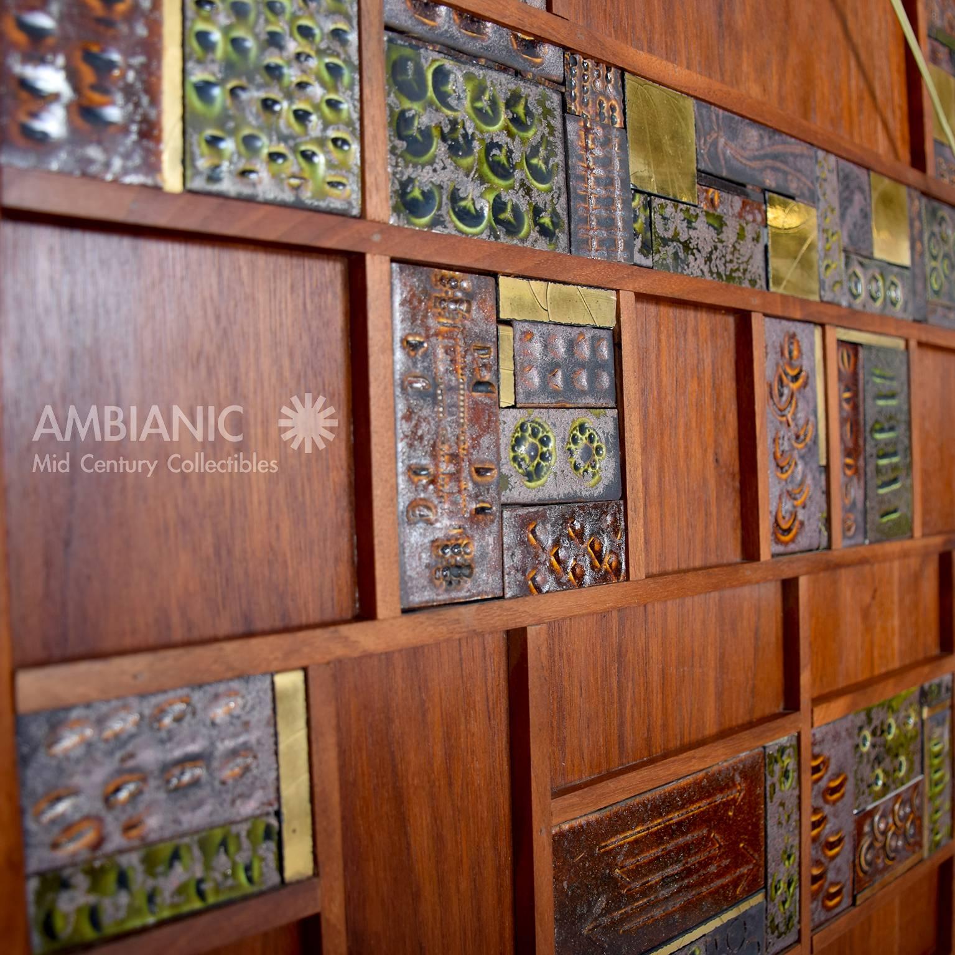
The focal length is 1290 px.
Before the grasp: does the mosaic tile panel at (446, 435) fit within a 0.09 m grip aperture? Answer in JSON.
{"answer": true}
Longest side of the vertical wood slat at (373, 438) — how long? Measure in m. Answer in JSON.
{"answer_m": 0.157}
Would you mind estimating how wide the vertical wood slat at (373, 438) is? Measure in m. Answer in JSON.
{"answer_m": 0.016}
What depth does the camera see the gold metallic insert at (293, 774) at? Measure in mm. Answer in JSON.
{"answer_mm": 538}
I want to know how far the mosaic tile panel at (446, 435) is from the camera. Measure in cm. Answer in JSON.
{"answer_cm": 58.6}
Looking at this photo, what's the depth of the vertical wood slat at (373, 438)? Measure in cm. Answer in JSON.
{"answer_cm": 55.9}
